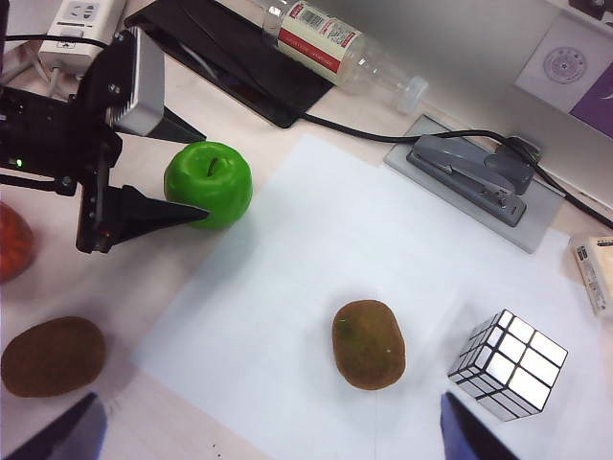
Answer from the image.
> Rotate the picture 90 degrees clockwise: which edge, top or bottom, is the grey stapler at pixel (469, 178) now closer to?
Bottom.
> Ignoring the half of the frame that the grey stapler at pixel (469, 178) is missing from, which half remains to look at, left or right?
Right.
